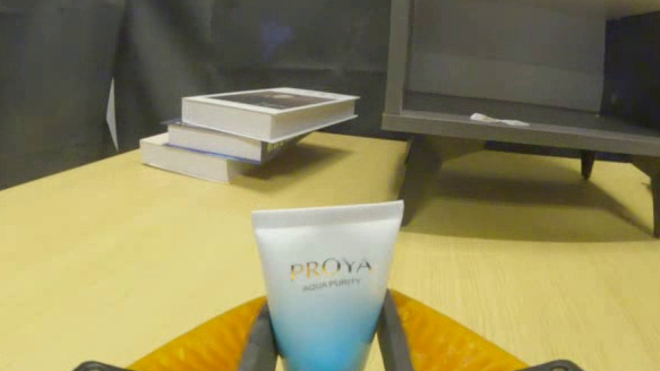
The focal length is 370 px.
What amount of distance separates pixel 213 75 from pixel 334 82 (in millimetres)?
362

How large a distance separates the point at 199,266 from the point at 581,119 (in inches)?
20.63

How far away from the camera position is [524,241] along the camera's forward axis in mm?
392

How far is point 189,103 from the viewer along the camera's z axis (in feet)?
1.71

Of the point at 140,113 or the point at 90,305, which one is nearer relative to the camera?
the point at 90,305

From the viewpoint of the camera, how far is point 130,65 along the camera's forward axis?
0.97 m

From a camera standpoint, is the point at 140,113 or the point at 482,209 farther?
the point at 140,113

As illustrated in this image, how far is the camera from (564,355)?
212 mm

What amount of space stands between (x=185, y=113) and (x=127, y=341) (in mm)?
414

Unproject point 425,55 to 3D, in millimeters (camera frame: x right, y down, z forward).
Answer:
(169, -254, 581)

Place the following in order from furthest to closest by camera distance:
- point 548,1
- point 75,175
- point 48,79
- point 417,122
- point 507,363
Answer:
point 48,79 → point 75,175 → point 548,1 → point 417,122 → point 507,363

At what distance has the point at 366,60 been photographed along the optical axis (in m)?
0.86

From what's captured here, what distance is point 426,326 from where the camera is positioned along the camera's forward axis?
0.392 feet

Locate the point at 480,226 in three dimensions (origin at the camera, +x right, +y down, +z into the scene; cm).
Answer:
(19.1, 6.5, 43.4)

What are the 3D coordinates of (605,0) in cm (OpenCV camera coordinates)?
(40.5, -28.0, 34.3)

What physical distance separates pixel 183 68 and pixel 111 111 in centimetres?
32.5

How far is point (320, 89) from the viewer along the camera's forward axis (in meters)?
0.91

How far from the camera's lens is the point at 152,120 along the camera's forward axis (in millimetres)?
1049

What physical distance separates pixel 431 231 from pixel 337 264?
33.2 centimetres

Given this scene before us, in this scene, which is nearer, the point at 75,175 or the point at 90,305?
the point at 90,305

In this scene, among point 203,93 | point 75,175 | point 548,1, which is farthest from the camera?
point 203,93

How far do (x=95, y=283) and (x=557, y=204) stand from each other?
61.7cm

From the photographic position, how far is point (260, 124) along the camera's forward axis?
481mm
